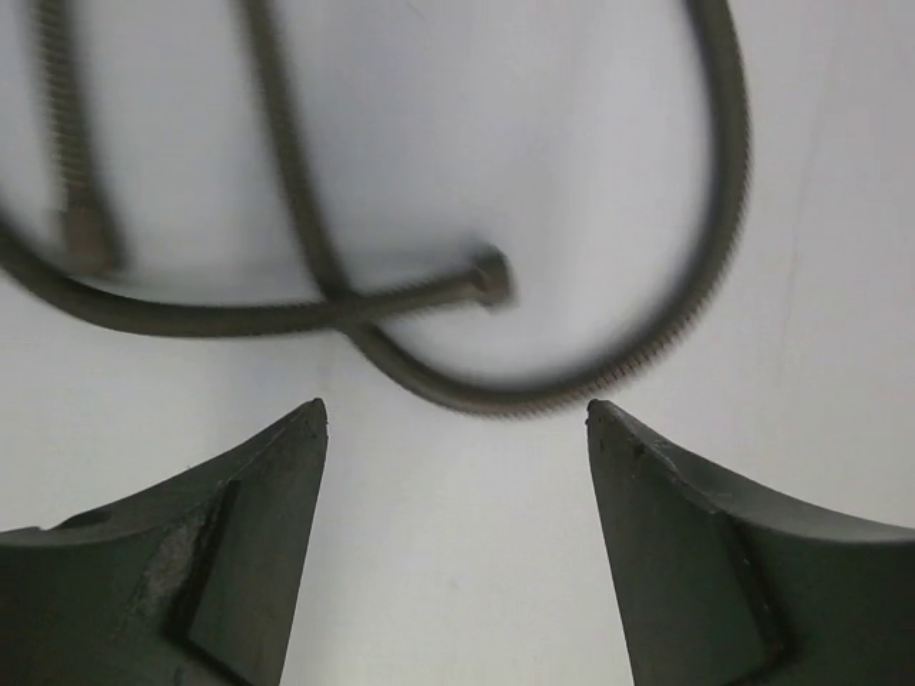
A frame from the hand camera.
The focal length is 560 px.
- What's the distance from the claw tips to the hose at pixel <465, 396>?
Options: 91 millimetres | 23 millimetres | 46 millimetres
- 91 millimetres
